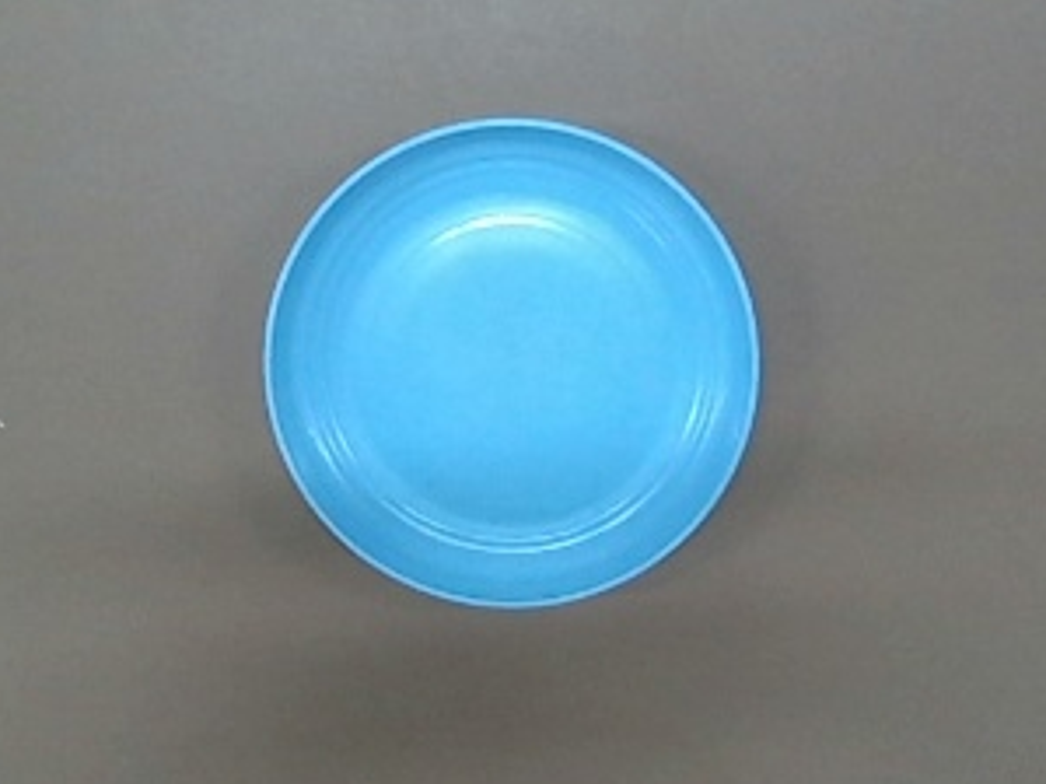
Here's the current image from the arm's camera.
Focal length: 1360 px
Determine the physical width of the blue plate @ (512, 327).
Probably around 195 mm.
